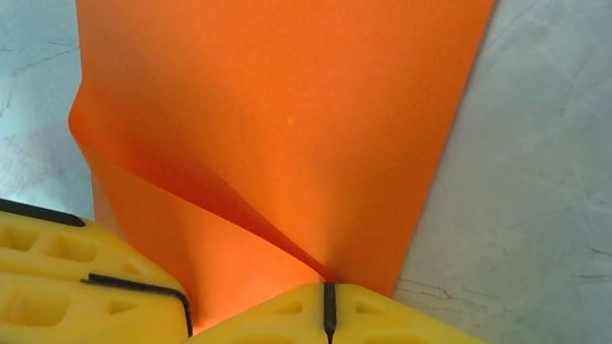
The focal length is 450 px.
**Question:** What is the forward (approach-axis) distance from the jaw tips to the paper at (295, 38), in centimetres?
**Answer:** 1.2cm

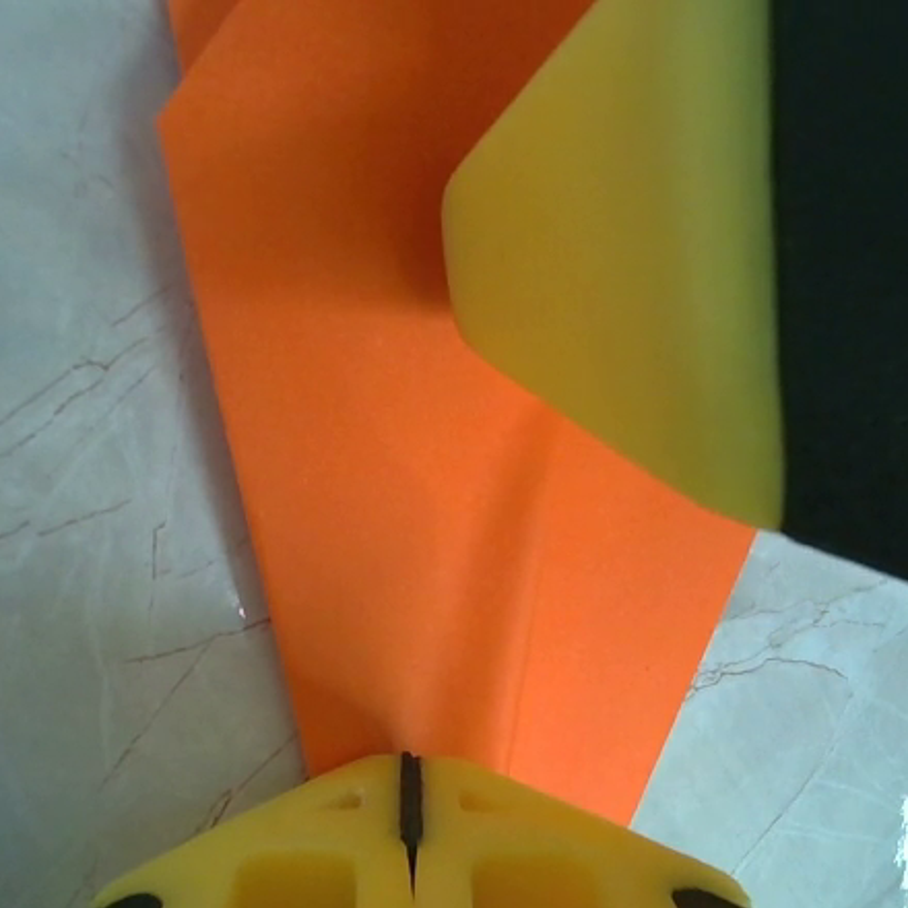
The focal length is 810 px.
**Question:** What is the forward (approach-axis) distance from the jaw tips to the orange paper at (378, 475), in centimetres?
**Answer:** 0.9cm

